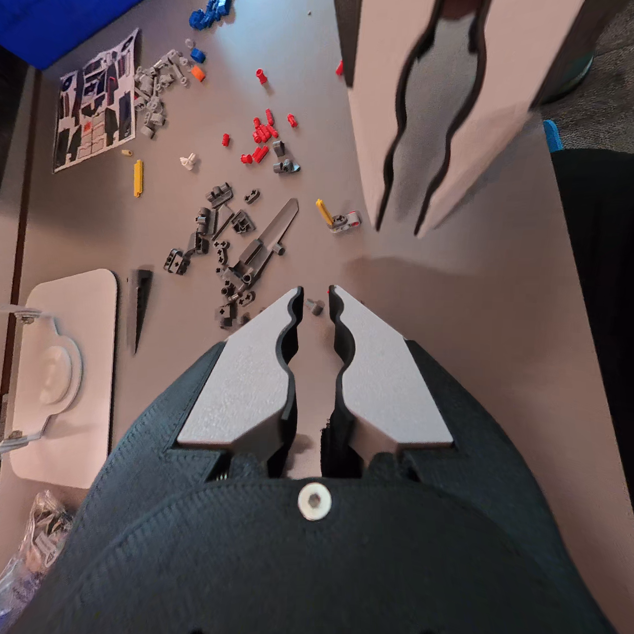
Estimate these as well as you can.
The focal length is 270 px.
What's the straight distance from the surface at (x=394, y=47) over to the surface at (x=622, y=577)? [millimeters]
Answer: Roughly 259 millimeters.
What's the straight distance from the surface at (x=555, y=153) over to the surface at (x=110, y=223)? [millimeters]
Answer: Roughly 557 millimeters.
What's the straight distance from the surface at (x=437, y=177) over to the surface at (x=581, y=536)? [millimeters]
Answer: Roughly 197 millimeters.
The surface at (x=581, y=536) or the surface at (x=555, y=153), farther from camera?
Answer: That's the surface at (x=555, y=153).
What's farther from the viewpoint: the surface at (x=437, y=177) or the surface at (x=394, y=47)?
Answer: That would be the surface at (x=437, y=177).
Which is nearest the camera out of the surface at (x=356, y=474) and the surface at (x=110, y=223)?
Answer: The surface at (x=356, y=474) is the nearer one.
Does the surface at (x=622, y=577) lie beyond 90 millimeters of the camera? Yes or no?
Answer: Yes.
